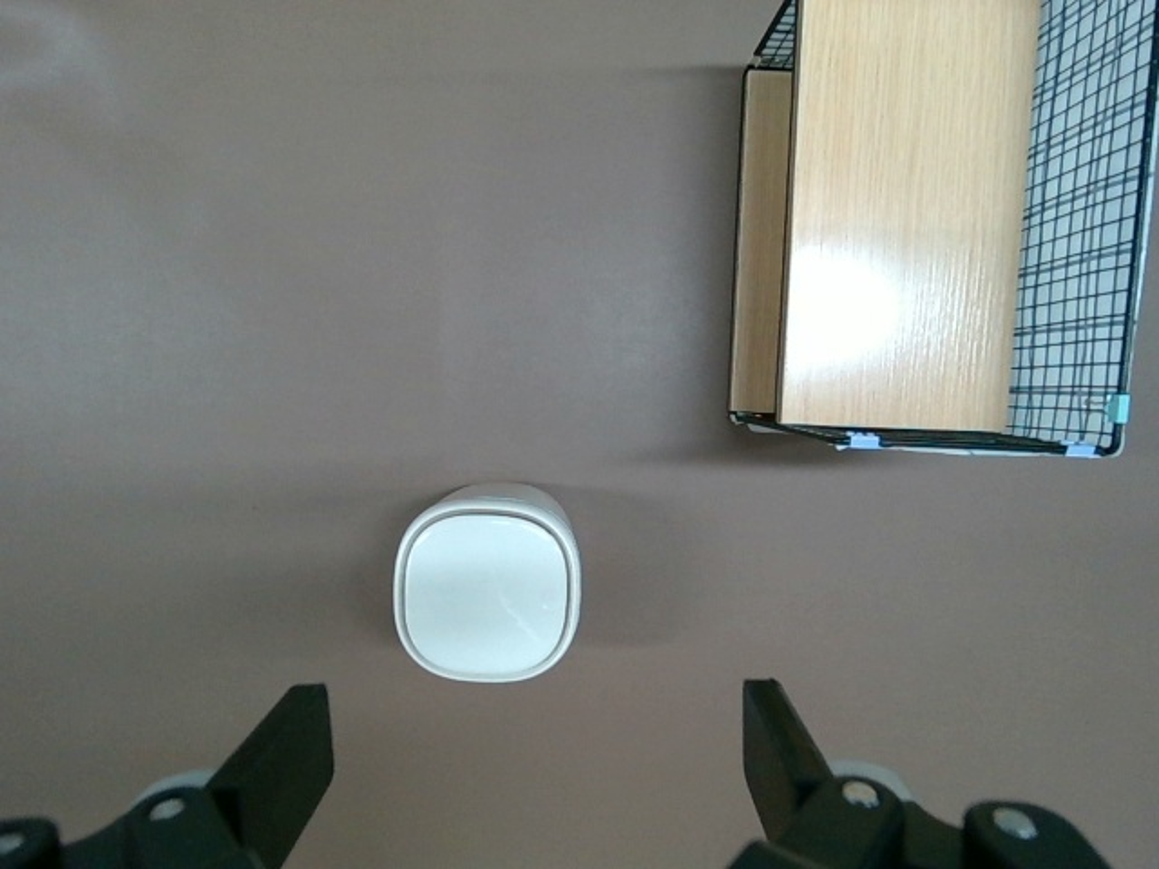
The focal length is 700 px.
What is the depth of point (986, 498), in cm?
63.8
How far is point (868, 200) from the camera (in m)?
0.456
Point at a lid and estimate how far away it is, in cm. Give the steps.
Pixel: (484, 598)
Edges: (395, 593), (574, 593)
Size in the image = 574 - 395 = 179 px
Actual size: about 12.7 cm
Depth = focal length * actual size / size in the image = 700 * 12.7 / 179 = 49.7 cm
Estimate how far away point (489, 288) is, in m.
0.614
